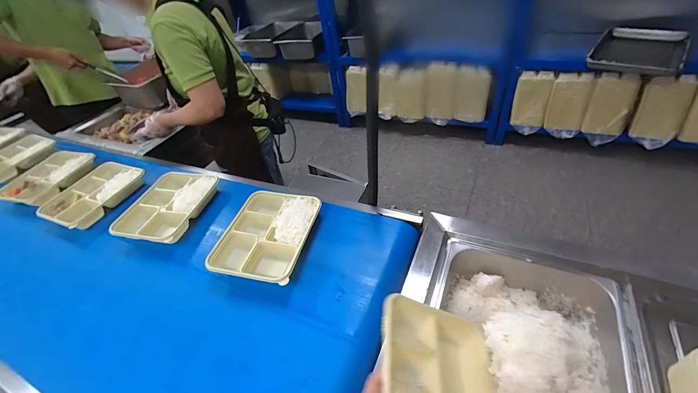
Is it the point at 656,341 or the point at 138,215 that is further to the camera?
the point at 138,215

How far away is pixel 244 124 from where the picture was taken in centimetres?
109.9

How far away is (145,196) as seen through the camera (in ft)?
2.84

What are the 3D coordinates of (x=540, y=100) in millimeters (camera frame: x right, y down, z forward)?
(1098, -551, 1751)

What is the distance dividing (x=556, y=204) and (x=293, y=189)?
4.499ft

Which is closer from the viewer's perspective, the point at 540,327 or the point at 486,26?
the point at 540,327

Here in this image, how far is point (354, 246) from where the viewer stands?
0.71 metres

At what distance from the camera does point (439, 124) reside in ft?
6.94

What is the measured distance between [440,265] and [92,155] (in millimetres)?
1182

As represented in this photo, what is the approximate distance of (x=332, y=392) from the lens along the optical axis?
523 mm

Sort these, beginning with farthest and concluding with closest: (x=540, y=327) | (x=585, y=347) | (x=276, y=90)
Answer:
(x=276, y=90) → (x=585, y=347) → (x=540, y=327)

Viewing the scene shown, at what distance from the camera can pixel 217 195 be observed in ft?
2.88

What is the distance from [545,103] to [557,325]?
172.7 centimetres

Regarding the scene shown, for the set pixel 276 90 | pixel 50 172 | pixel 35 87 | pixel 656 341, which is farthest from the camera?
pixel 276 90

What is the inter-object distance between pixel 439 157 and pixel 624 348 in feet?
5.19

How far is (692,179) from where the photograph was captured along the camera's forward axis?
152.6cm

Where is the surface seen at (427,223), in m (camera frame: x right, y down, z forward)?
(0.194, 0.067, 0.752)

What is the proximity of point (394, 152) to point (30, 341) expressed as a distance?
5.894ft

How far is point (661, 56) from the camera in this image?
1590 mm

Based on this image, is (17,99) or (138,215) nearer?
(138,215)

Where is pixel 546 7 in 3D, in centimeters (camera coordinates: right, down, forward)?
(119.0, -113.7, 184.5)

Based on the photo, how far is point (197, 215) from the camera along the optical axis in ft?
2.70

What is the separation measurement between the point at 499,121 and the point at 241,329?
1902mm
